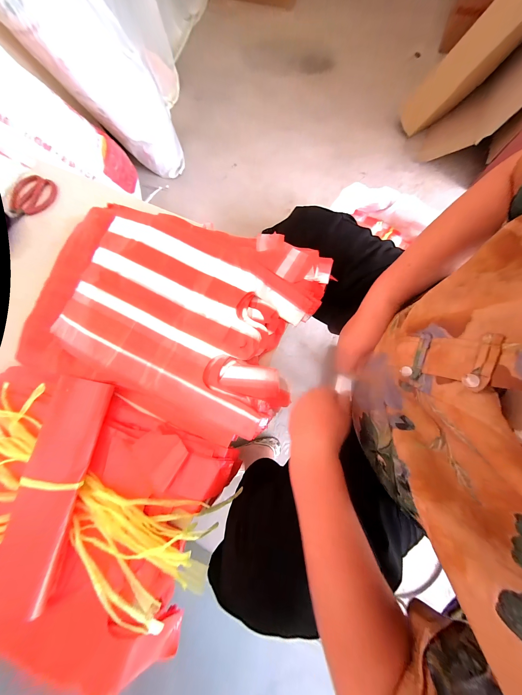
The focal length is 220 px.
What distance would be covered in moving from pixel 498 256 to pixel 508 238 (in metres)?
0.015

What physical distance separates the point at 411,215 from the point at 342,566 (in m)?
0.930

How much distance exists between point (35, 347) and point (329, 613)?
2.036ft

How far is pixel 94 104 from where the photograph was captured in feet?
2.688

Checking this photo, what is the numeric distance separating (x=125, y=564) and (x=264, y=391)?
34.4 centimetres

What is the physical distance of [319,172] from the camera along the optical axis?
1.085 meters

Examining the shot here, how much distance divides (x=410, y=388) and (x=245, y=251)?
0.374 metres

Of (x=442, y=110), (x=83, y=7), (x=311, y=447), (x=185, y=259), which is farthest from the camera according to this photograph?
(x=442, y=110)

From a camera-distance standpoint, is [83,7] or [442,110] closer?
[83,7]

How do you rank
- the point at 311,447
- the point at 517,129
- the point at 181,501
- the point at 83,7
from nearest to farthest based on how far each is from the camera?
1. the point at 311,447
2. the point at 181,501
3. the point at 83,7
4. the point at 517,129

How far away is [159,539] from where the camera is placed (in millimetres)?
358

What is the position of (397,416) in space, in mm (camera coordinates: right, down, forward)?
(139, 71, 228)

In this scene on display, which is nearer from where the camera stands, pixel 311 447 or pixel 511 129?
pixel 311 447

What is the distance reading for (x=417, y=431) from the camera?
0.211 metres

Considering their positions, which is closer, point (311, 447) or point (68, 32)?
point (311, 447)

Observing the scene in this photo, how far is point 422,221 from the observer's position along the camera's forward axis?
73.7cm

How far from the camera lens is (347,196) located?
2.467ft

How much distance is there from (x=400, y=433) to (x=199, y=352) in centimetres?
33.0

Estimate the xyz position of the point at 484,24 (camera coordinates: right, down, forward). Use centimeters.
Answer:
(75.4, -109.0, 75.7)

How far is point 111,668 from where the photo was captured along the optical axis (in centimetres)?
36.2

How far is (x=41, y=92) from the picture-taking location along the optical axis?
2.131ft

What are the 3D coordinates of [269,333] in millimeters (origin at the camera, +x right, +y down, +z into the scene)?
(16, -27, 438)

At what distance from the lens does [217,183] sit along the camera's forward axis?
3.354 feet
